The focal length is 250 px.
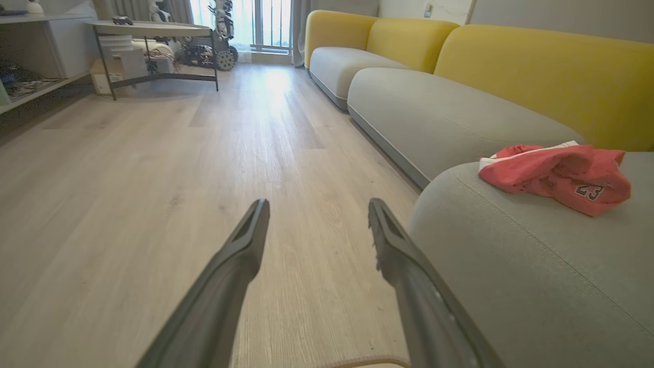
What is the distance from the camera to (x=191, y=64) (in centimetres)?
294.7

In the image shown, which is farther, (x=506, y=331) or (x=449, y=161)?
(x=449, y=161)

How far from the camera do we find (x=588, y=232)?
0.361m

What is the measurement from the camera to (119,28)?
5.009 feet

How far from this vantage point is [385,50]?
2.330 meters

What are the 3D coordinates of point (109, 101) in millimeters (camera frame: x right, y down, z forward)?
(-1495, -515, 1685)

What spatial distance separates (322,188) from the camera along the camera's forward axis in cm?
102.9

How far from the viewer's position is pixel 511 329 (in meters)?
0.384

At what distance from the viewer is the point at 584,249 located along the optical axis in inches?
13.45

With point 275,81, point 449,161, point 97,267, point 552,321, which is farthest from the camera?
point 275,81

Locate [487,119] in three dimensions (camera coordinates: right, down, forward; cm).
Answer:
(55.5, -19.4, 84.0)

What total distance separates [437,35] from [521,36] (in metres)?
0.642

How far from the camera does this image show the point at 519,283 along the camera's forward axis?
376 millimetres

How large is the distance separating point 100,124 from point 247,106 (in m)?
0.866

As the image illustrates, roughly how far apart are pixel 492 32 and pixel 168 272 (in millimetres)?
1818

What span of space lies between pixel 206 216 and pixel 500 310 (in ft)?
2.691

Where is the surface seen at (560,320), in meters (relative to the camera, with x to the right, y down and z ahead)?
(0.324, 0.199, 0.323)

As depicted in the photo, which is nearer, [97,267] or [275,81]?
[97,267]

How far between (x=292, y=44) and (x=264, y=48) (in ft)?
1.431

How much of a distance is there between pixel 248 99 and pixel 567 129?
75.10 inches

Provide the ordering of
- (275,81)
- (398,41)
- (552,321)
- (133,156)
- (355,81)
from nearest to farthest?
1. (552,321)
2. (133,156)
3. (355,81)
4. (398,41)
5. (275,81)

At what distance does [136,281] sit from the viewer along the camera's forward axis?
2.030 ft

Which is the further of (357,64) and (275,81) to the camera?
(275,81)
